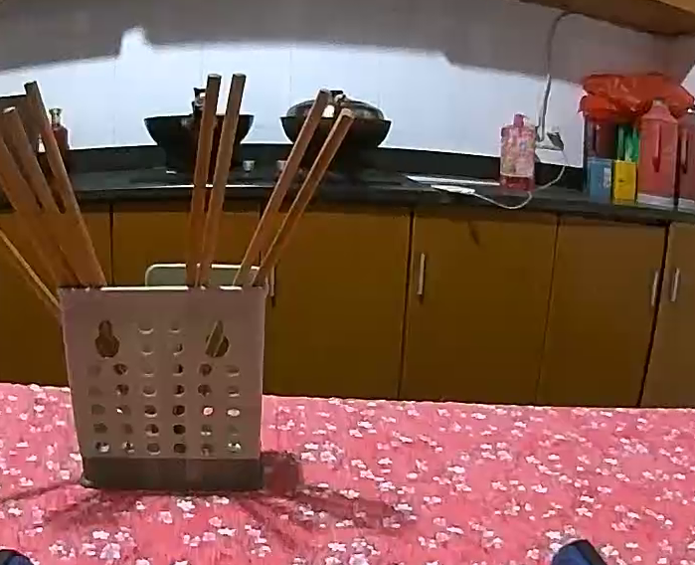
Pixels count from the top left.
deeper of the point at (525, 111) and the point at (329, 203): point at (525, 111)
nearest to cam (the point at (351, 20)|the point at (346, 207)): point at (346, 207)
depth reading for the point at (183, 151) (meters): 1.66
distance from camera to the point at (469, 227) (meters): 1.58
depth of the point at (119, 282) (meters): 1.49
3D dist the point at (469, 227) to the point at (346, 207) (meters): 0.33
